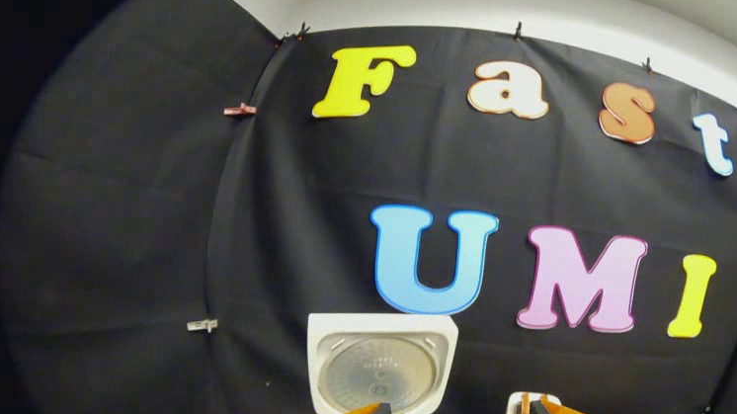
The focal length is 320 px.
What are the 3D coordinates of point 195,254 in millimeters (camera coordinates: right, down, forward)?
(-530, 126, 841)

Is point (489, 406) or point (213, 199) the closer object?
point (489, 406)

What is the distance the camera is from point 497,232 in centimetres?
75.0

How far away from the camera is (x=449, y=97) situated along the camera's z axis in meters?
0.869

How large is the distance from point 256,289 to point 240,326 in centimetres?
14.7

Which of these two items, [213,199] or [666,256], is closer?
[666,256]

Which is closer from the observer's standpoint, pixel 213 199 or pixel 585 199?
pixel 585 199

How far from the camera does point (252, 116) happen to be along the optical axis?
1.031 m

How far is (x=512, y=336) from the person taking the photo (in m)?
0.680

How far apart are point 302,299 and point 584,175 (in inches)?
34.47

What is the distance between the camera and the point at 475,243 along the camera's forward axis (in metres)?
0.760

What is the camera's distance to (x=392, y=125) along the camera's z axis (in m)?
0.894

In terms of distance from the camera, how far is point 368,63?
3.178 feet

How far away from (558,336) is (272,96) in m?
1.251

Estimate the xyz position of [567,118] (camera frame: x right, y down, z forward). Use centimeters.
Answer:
(53.7, -32.0, 74.7)

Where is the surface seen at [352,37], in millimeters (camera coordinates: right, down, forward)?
(-111, -716, 1024)

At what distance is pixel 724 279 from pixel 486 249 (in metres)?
0.846

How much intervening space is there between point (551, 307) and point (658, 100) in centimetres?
87.0

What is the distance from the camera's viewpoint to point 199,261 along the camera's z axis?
854mm

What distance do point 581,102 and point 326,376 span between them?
1006 millimetres

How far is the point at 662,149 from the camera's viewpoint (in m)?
0.637
